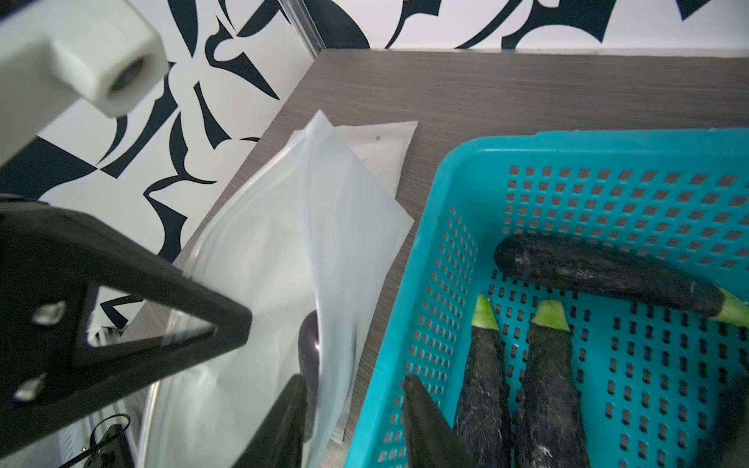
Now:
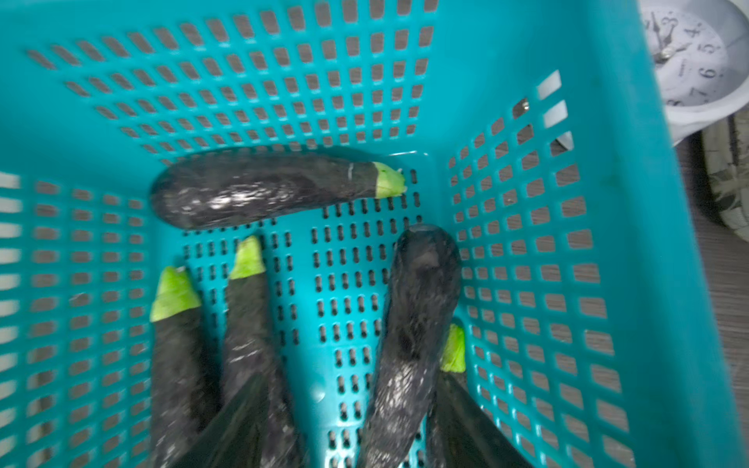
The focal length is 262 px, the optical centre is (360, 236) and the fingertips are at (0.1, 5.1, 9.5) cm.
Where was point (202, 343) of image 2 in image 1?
[501, 359]
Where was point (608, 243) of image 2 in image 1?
out of view
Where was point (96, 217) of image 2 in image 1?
[465, 248]
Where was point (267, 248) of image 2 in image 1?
[565, 314]
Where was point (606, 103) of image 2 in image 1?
out of view
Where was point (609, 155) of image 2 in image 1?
out of view
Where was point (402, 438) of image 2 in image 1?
out of view
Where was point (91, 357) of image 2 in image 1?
[441, 327]
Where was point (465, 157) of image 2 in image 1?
out of view
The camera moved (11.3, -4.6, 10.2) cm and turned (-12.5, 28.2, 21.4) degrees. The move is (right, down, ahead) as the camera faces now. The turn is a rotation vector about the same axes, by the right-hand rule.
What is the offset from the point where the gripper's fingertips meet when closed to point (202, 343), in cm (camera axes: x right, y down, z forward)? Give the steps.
Same point in image 1: (501, 359)
Lens distortion: small
Without the rotation = (501, 359) rotated by (12.5, -28.2, -21.4) degrees = (377, 257)
Shift in x = 377 − 202 = 175 px
Pixels from centre = 377 − 360 = 17 px
Depth = (focal length × move right − pixels from centre × move ahead) / shift = (262 × 11.3 − 17 × 10.2) / 175 = (2960.6 − 173.4) / 175 = 2787.2 / 175 = 15.9 cm
Right of the camera ≈ -9.6 cm
Down from the camera ≈ 6.0 cm
Offset = (right, down, depth) − fingertips = (-9.6, 6.0, 15.9) − (0.1, 5.1, 9.5) = (-9.7, 0.9, 6.4) cm
Would the fingertips close on that exact spot? no
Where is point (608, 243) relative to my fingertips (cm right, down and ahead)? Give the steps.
Same point in image 1: out of view, so can't triangulate
Depth ≈ 7.9 cm
Right of the camera = (x − centre x) × depth / focal length = (608 − 360) × 7.9 / 262 = 7.5 cm
Down from the camera = (y − centre y) × depth / focal length = (243 − 236) × 7.9 / 262 = 0.2 cm
Offset = (right, down, depth) − fingertips = (7.5, 0.2, 7.9) − (0.1, 5.1, 9.5) = (7.4, -4.9, -1.6) cm
Would the fingertips close on that exact spot? no
